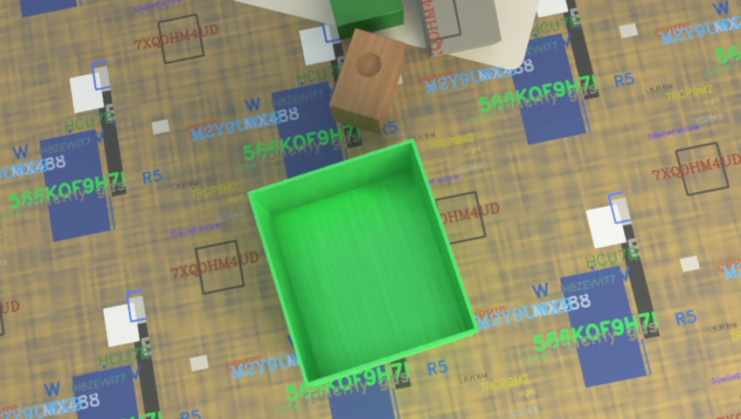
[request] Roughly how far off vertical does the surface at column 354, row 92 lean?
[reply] 90°
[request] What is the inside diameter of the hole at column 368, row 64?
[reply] 1.9 centimeters
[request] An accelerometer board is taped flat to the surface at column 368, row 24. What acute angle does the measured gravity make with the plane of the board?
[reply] 0°
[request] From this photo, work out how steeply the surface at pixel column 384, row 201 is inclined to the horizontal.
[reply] 0°
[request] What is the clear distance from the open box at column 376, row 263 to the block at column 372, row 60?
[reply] 3.3 centimeters
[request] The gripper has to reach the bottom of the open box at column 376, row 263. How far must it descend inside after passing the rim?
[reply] 9.0 centimeters
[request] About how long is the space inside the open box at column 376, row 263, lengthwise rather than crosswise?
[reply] 13.2 centimeters
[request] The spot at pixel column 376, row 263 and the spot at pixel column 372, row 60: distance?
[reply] 15.3 centimeters
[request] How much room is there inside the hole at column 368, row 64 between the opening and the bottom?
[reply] 0.4 centimeters
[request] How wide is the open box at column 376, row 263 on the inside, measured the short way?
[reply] 11.4 centimeters
